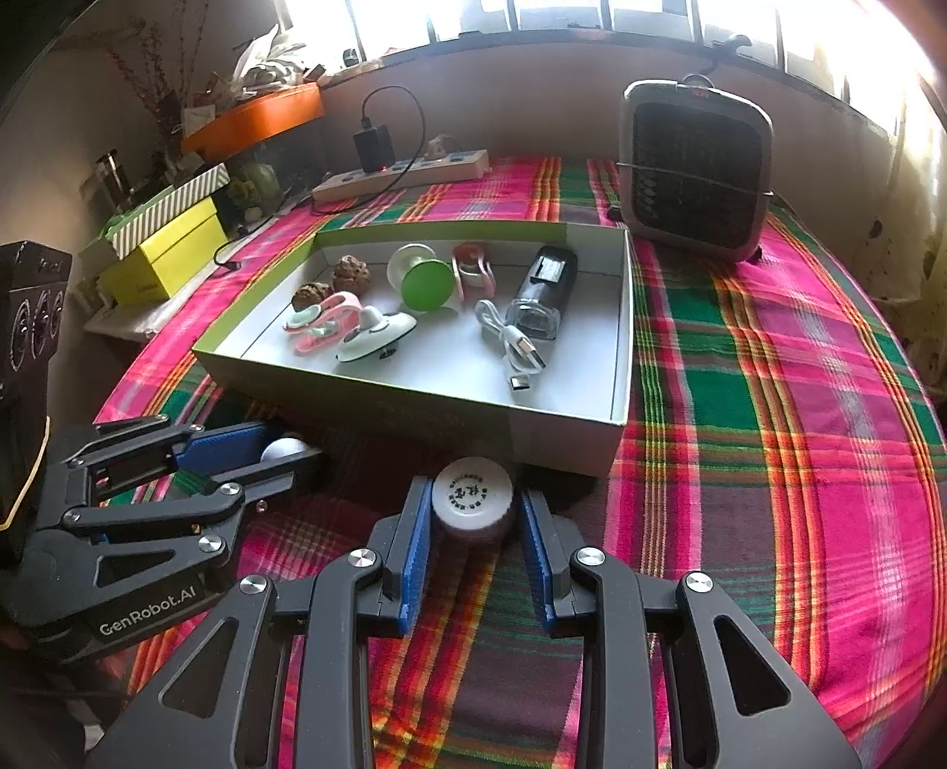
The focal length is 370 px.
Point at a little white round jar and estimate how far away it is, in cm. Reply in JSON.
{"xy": [472, 494], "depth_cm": 11.3}
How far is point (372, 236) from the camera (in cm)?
24.7
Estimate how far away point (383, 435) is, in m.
0.162
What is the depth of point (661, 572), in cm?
10.5
